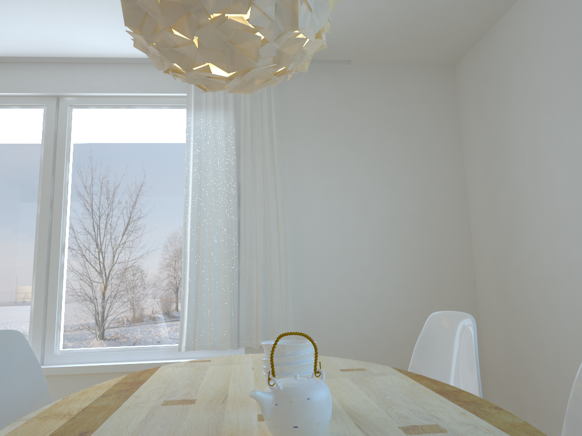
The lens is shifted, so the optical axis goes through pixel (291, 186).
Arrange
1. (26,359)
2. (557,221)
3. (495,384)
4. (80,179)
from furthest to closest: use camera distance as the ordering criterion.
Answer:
(80,179) > (495,384) > (557,221) > (26,359)

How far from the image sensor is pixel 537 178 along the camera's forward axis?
9.56 ft

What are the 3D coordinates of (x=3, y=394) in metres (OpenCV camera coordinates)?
(-1.06, 0.77, 1.85)

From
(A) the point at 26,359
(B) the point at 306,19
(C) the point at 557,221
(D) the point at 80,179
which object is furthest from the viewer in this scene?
(D) the point at 80,179

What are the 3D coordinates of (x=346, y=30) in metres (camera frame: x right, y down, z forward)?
(0.37, -1.05, 3.40)

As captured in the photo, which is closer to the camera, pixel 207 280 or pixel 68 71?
pixel 207 280

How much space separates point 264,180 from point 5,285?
1942 millimetres

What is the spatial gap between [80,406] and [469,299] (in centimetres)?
298

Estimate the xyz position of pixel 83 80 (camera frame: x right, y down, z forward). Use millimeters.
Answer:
(-1537, -787, 3733)

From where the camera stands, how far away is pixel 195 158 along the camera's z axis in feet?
11.9

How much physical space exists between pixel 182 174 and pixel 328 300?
1418 millimetres

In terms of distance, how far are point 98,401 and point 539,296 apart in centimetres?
247

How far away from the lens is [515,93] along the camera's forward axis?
3.13 metres

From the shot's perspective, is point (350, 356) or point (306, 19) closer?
point (306, 19)

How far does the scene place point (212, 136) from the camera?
12.0ft

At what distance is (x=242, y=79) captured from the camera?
1.40m

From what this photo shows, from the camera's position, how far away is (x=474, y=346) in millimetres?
2001

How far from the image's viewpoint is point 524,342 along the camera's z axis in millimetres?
3072

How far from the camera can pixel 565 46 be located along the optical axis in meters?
2.64

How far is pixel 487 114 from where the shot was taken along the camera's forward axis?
349 centimetres

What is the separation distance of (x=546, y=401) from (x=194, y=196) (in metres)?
2.53

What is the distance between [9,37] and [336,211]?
8.31 ft

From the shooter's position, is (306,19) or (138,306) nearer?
(306,19)
